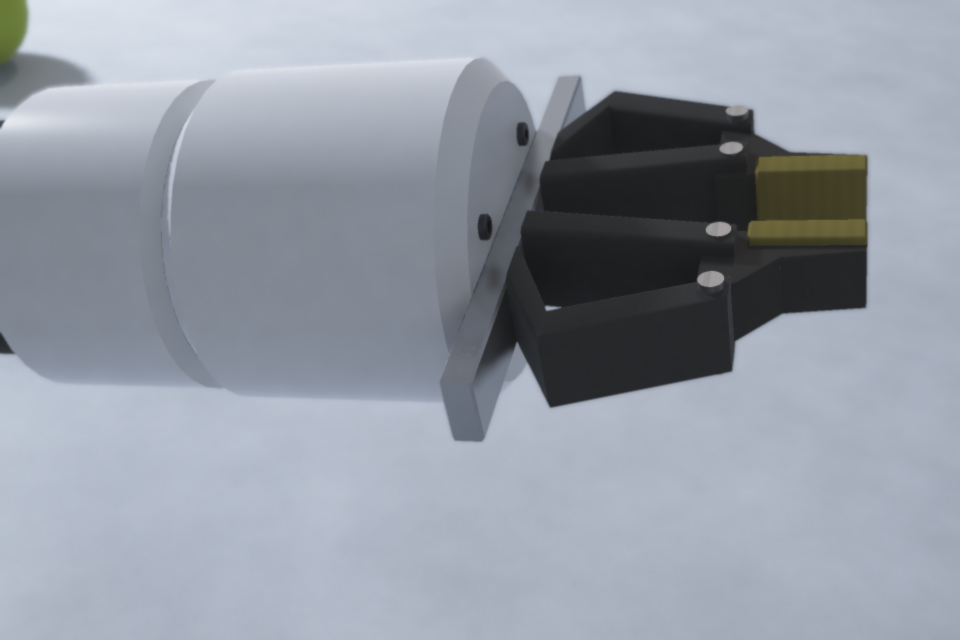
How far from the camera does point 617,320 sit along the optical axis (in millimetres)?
211

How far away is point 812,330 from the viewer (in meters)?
0.530

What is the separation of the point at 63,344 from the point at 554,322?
0.353ft

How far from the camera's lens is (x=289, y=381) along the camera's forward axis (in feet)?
0.815

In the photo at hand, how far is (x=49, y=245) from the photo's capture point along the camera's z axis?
0.246m

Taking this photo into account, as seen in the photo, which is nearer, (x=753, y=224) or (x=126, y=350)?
(x=753, y=224)

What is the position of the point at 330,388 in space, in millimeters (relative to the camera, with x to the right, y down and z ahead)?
(-30, 14, 249)

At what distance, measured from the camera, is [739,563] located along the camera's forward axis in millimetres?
413

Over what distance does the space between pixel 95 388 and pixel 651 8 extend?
1.708 feet

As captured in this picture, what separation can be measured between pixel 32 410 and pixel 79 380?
0.220m

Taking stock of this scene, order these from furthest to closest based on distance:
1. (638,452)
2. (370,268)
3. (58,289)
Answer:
(638,452) → (58,289) → (370,268)

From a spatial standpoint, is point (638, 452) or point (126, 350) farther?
point (638, 452)

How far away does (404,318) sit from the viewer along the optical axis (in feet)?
0.747

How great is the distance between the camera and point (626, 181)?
9.77 inches

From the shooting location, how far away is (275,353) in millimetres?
241

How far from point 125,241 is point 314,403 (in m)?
0.245

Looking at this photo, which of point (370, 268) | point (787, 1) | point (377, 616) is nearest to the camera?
point (370, 268)

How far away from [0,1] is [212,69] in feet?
0.406

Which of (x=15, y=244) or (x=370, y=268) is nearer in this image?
(x=370, y=268)

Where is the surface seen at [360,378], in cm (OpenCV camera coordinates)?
(-2.3, 1.1, 24.2)

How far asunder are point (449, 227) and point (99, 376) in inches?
3.62

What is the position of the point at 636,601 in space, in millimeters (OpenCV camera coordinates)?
(50, 90, 398)

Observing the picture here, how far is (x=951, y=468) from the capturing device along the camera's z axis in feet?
1.496
